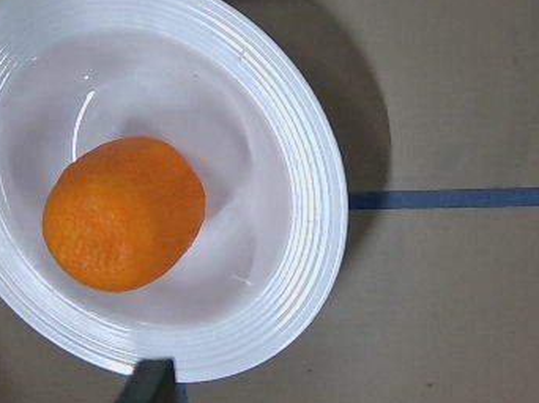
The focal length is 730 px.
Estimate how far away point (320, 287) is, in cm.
36.1
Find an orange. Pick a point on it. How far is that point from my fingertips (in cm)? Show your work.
Where the fingertips would meet: at (395, 370), depth ≈ 16.0 cm
Orange: at (123, 216), depth ≈ 33.2 cm
Ahead = object depth - fingertip depth = 33.2 - 16.0 = 17.2 cm
Right of the fingertips ≈ -11.1 cm
Down from the fingertips ≈ -0.8 cm
Straight-line distance = sqrt(ahead^2 + right^2 + down^2) = sqrt(17.2^2 + (-11.1)^2 + (-0.8)^2) = 20.5 cm
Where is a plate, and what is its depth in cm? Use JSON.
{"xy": [98, 55], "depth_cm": 36.5}
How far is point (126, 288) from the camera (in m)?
0.343
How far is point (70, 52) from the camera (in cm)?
36.3
